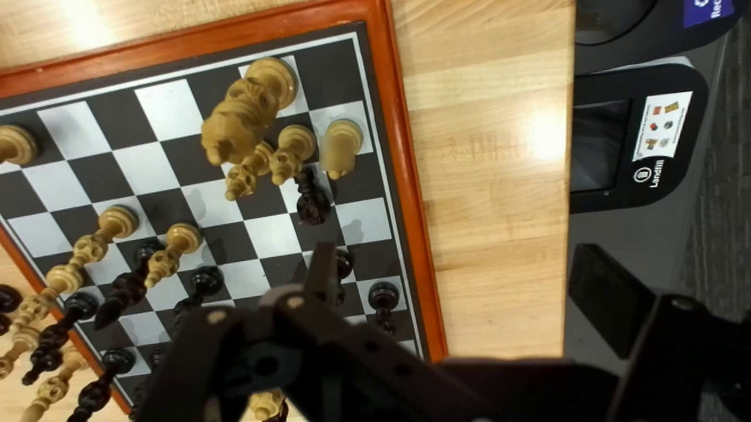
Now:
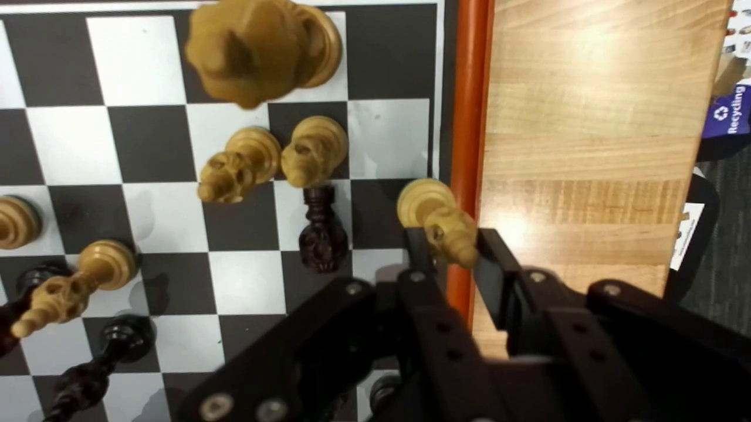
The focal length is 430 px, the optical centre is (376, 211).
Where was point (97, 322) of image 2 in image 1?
[186, 274]
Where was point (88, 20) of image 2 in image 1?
[135, 91]
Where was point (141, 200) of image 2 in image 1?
[194, 195]
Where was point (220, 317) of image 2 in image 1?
[261, 260]
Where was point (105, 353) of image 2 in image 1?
[195, 291]
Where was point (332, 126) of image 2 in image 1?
[302, 131]
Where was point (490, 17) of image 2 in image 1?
[393, 36]
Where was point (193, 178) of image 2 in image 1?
[223, 176]
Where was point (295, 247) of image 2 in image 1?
[296, 210]
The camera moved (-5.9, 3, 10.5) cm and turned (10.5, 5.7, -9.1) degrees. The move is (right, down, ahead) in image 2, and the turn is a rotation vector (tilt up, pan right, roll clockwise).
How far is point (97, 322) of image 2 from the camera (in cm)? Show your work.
Match in image 1: (186, 274)
Lens distortion: small
With the camera's turn undone = (186, 274) rotated by (-10.5, -5.7, 9.1) degrees = (108, 325)
Parallax in x = 108 - 97 = 11 px
Pixels from centre = 108 - 376 = -268 px
Depth = (focal length * move right - pixels from centre * move ahead) / parallax = (430 * (-5.9) - (-268) * 10.5) / 11 = (-2537 - (-2814)) / 11 = 277 / 11 = 25.2 cm
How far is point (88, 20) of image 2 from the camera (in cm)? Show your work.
Match in image 1: (135, 91)
Lens distortion: small
With the camera's turn undone = (135, 91) rotated by (-10.5, -5.7, 9.1) degrees = (104, 128)
Parallax in y = 128 - 20 = 108 px
Pixels from centre = 128 - 211 = -83 px
Depth = (focal length * move down - pixels from centre * move ahead) / parallax = (430 * 3 - (-83) * 10.5) / 108 = (1290 - (-871.5)) / 108 = 2161.5 / 108 = 20.0 cm
